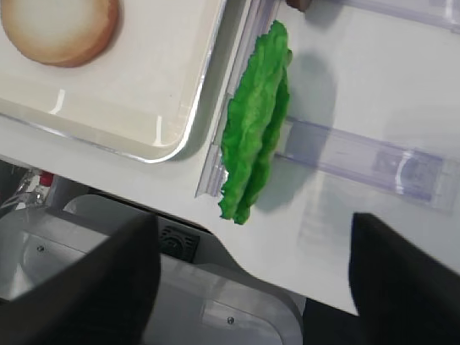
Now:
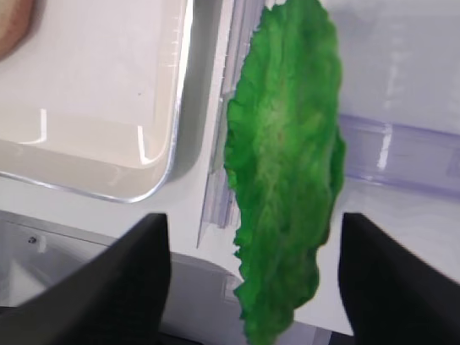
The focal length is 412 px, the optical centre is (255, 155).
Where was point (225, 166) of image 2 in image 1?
[221, 145]
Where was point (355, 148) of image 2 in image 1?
[311, 145]
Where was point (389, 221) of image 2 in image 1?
[332, 201]
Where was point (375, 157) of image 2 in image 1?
[327, 154]
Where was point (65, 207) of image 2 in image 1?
[101, 174]
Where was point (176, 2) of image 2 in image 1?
[205, 39]
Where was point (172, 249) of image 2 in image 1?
on the gripper
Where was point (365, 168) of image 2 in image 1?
[319, 161]
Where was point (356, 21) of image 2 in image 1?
[317, 62]
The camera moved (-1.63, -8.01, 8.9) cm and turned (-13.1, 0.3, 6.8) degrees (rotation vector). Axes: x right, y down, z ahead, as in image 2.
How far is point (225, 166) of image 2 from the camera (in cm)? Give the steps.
In image 1: (221, 145)
Lens distortion: small
Without the rotation = (221, 145) rotated by (13.1, -0.3, -6.8) degrees = (211, 53)
Shift in y = 53 − 166 = -113 px
Pixels from centre = 53 − 155 = -102 px
Depth = (focal length × move down − pixels from centre × move ahead) ÷ shift = (412 × (-8.01) − (-102) × 8.9) ÷ (-113) = (-3300.12 − (-907.8)) ÷ (-113) = -2392.32 ÷ (-113) = 21.2 cm
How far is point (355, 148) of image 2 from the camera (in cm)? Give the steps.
In image 1: (311, 145)
Lens distortion: small
Without the rotation = (311, 145) rotated by (13.1, -0.3, -6.8) degrees = (303, 42)
Shift in y = 42 − 148 = -106 px
Pixels from centre = 42 − 155 = -113 px
Depth = (focal length × move down − pixels from centre × move ahead) ÷ shift = (412 × (-8.01) − (-113) × 8.9) ÷ (-106) = (-3300.12 − (-1005.7)) ÷ (-106) = -2294.42 ÷ (-106) = 21.6 cm
